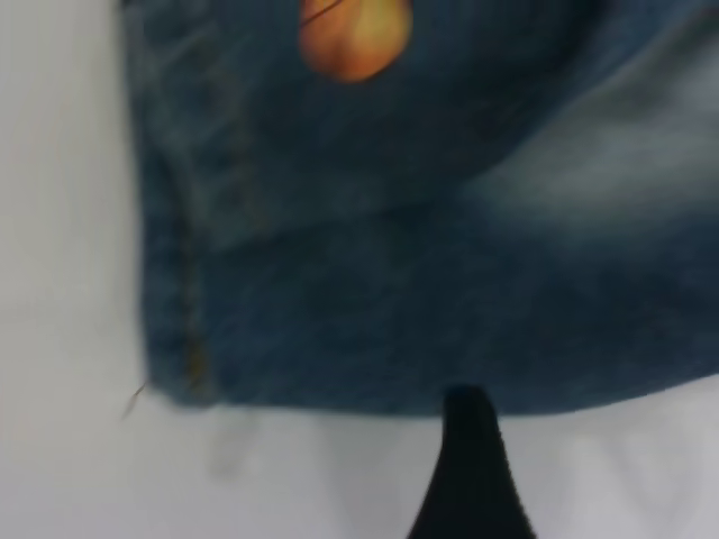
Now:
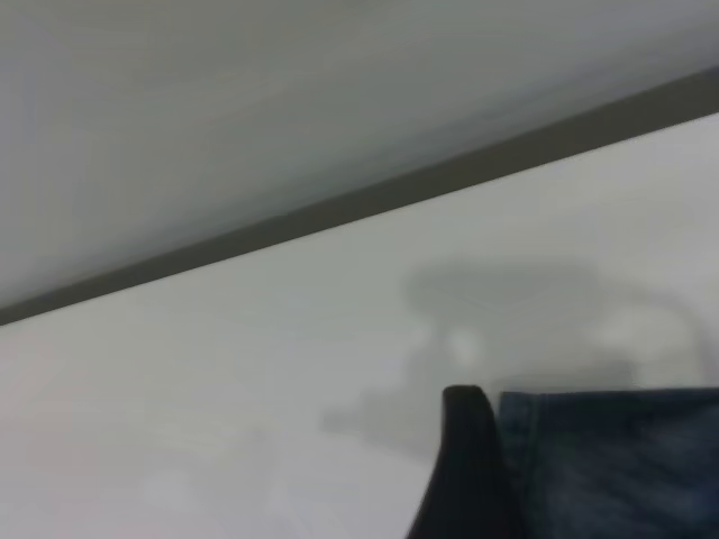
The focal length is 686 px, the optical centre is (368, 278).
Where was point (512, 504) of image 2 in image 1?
on the gripper
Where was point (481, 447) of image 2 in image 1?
on the gripper
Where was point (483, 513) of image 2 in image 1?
on the gripper
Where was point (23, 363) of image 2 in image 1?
out of view
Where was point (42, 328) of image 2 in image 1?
out of view
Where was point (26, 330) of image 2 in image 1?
out of view
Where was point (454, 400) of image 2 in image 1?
on the gripper
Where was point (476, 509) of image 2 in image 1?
on the gripper
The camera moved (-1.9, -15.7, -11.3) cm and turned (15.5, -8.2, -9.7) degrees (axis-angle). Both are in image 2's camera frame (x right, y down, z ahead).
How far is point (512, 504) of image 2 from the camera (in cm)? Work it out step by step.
In image 1: it moves with the camera, so can't triangulate
Depth by eye: about 8.8 cm
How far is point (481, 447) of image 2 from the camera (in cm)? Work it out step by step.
In image 1: it moves with the camera, so can't triangulate
Depth by eye: about 10.2 cm
